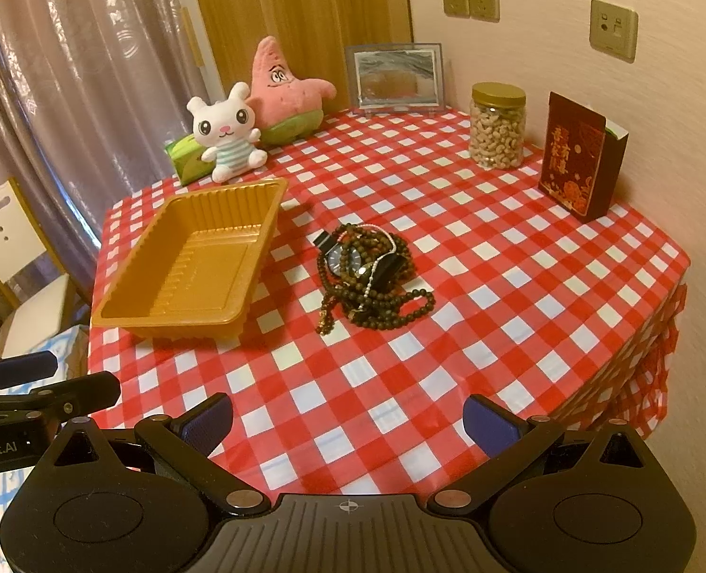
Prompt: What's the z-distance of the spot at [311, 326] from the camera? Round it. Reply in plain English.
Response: Measured from the camera, the spot at [311, 326] is 39 centimeters away.

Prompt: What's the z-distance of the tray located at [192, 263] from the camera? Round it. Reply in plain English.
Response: Measured from the camera, the tray located at [192, 263] is 50 centimeters away.

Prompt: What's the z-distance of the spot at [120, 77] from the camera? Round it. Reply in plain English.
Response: Measured from the camera, the spot at [120, 77] is 110 centimeters away.

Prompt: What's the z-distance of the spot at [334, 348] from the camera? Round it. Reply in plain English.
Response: Measured from the camera, the spot at [334, 348] is 37 centimeters away.

